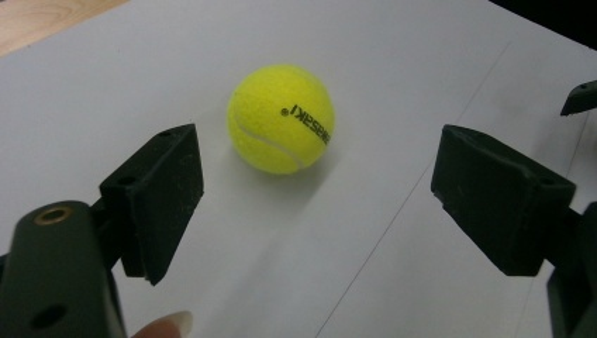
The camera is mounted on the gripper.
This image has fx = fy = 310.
To pick up the ball near 282,119, how wide is it across? -> I'd estimate 6.2 cm.
